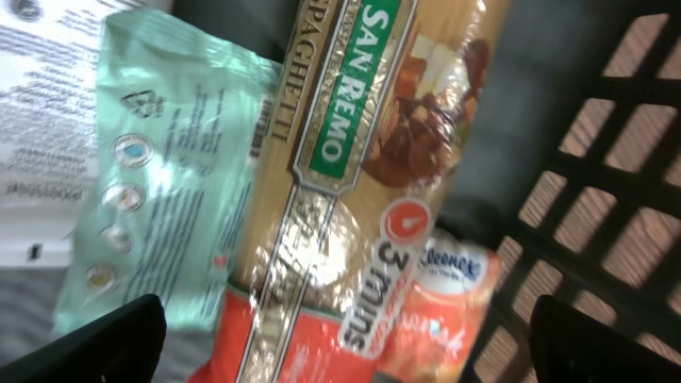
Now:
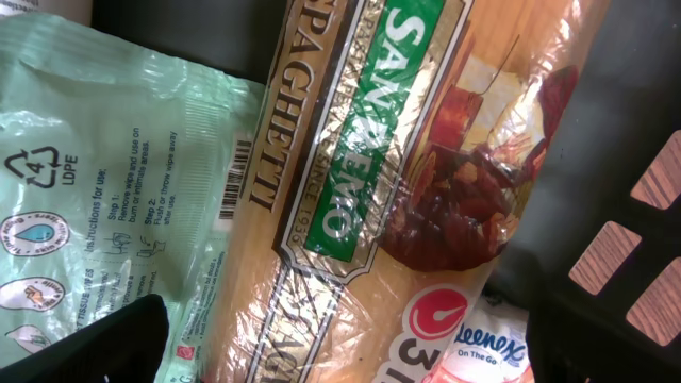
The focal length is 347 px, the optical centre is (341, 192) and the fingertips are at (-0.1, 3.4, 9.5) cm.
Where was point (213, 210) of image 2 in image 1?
[245, 148]
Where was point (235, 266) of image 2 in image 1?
[260, 185]
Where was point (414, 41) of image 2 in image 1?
[381, 26]
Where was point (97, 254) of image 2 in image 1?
[168, 171]
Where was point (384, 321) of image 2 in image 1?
[367, 227]
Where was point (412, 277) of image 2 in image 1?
[386, 192]
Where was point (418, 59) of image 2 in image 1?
[385, 38]
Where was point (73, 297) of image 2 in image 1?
[149, 203]
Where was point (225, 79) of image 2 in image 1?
[256, 58]
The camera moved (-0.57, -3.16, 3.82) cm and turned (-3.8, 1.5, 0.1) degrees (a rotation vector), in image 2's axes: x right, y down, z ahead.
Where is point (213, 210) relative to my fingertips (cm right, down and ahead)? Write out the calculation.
In image 1: (245, 148)
Lens distortion: small
Corrected for the turn = (245, 148) rotated by (3.8, -1.5, -0.1) degrees = (234, 124)
Shift in y = 124 - 210 = -86 px
Pixels from centre = 124 - 192 = -68 px
Depth = (focal length * move down - pixels from centre * move ahead) / shift = (347 * (-3.16) - (-68) * 3.82) / (-86) = (-1096.52 - (-259.76)) / (-86) = -836.76 / (-86) = 9.7 cm
Right of the camera = (x - centre x) * depth / focal length = (213 - 341) * 9.7 / 347 = -3.6 cm
Down from the camera = (y - centre y) * depth / focal length = (210 - 192) * 9.7 / 347 = 0.5 cm
Offset = (right, down, depth) - fingertips = (-3.6, 0.5, 9.7) - (-0.1, 3.4, 9.5) = (-3.5, -2.9, 0.2) cm
If I closed now, would that point be between the fingertips? no
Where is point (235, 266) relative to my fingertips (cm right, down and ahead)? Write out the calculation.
In image 1: (260, 185)
Lens distortion: small
Corrected for the turn = (260, 185) rotated by (3.8, -1.5, -0.1) degrees = (250, 162)
Shift in y = 162 - 266 = -104 px
Pixels from centre = 162 - 192 = -30 px
Depth = (focal length * move down - pixels from centre * move ahead) / shift = (347 * (-3.16) - (-30) * 3.82) / (-104) = (-1096.52 - (-114.6)) / (-104) = -981.92 / (-104) = 9.4 cm
Right of the camera = (x - centre x) * depth / focal length = (235 - 341) * 9.4 / 347 = -2.9 cm
Down from the camera = (y - centre y) * depth / focal length = (266 - 192) * 9.4 / 347 = 2.0 cm
Offset = (right, down, depth) - fingertips = (-2.9, 2.0, 9.4) - (-0.1, 3.4, 9.5) = (-2.8, -1.4, -0.1) cm
If I closed now, would that point be between the fingertips? maybe
